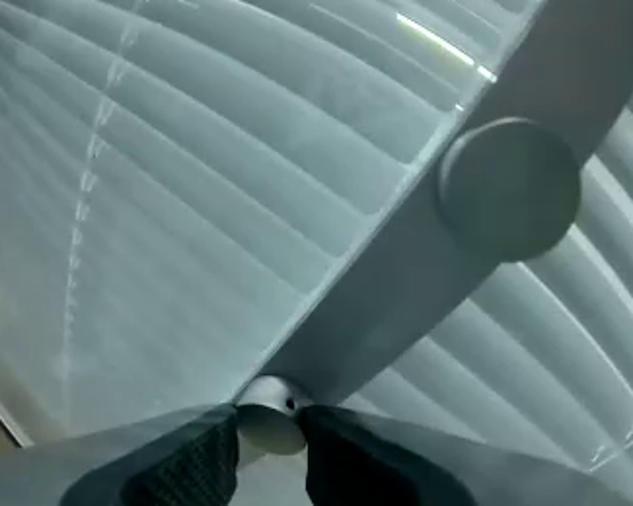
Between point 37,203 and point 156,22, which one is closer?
point 156,22

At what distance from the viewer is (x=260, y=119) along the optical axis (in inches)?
4.27

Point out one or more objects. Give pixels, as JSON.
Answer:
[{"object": "tilt wand", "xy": [571, 24]}]

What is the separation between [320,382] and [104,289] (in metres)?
0.154

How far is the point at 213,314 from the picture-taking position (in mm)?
142

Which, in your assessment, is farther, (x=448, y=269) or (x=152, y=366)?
(x=152, y=366)

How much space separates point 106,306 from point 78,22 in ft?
0.600

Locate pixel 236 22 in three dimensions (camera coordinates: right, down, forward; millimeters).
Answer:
(-29, -94, 98)

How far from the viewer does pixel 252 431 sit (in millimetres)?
100

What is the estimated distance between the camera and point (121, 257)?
0.491 feet

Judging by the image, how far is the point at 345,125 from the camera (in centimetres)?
10.2

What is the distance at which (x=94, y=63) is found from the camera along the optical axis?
4.63 inches

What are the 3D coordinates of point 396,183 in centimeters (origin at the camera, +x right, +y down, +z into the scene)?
(2.9, -2.4, 10.3)

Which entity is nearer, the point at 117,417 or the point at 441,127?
the point at 441,127

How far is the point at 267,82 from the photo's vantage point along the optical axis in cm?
10.3

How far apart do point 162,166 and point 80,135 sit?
69 mm

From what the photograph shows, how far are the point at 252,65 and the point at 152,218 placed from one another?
0.289ft

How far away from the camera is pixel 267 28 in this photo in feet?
0.318
